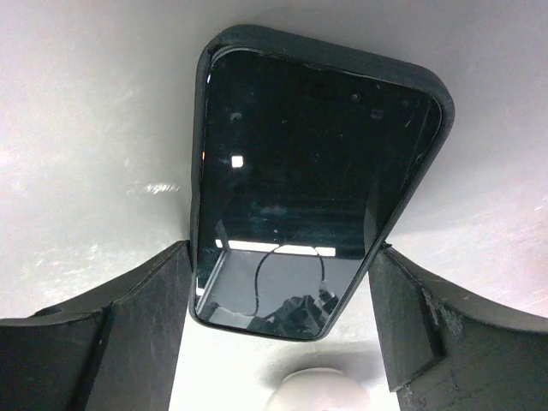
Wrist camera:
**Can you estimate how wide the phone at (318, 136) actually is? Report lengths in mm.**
79 mm

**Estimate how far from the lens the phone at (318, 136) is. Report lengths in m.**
0.105 m

